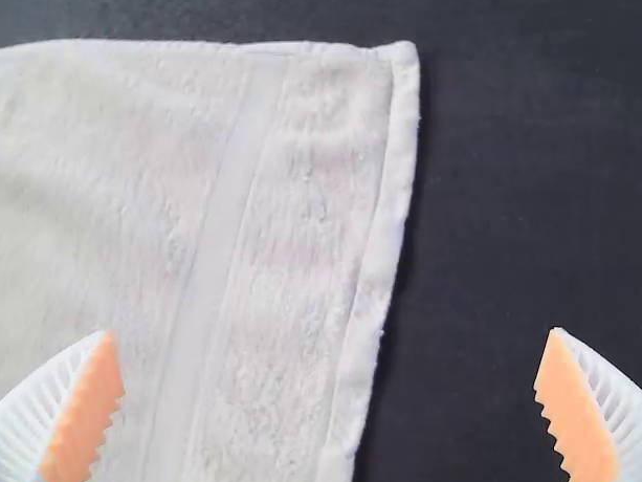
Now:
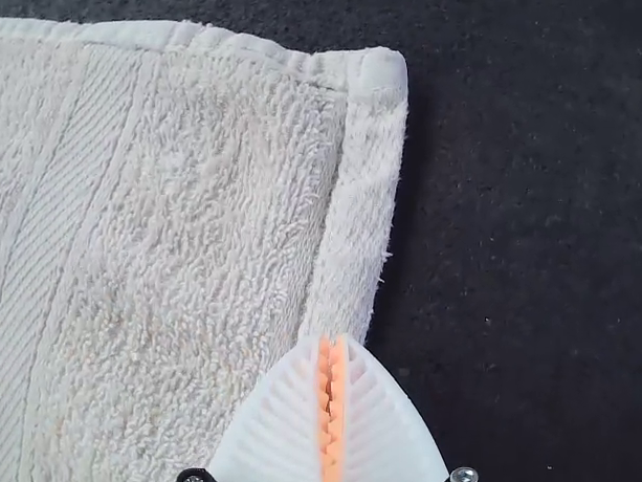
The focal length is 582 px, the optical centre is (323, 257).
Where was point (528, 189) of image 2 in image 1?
[479, 110]
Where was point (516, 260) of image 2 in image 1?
[477, 139]
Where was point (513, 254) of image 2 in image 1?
[475, 136]
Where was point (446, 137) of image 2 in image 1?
[437, 92]
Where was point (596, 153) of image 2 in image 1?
[512, 93]
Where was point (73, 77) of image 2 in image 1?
[236, 74]
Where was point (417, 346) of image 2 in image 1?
[435, 176]
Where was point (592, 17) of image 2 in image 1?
[508, 31]
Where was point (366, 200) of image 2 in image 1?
[403, 119]
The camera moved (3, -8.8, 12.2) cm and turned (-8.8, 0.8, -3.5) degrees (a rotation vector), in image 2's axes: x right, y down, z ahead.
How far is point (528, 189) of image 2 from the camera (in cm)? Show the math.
In image 1: (479, 110)
Lens distortion: too large to triangulate
Estimated depth ≈ 12.1 cm
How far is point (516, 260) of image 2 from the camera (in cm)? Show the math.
In image 1: (477, 139)
Lens distortion: too large to triangulate
Estimated depth ≈ 11.8 cm
